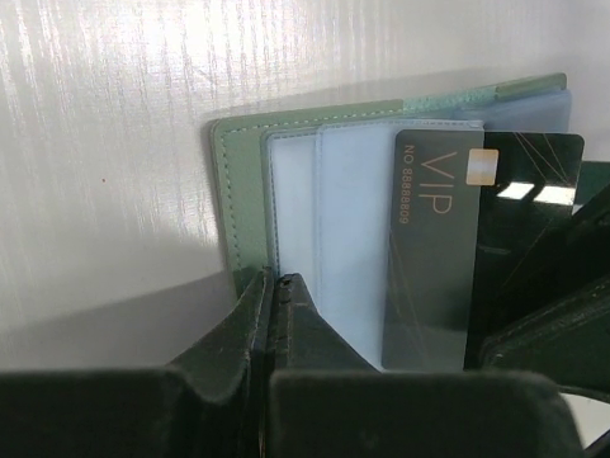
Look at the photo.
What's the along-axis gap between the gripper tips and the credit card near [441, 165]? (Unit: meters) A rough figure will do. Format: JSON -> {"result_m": 0.03}
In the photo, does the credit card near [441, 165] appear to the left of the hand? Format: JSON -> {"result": false}
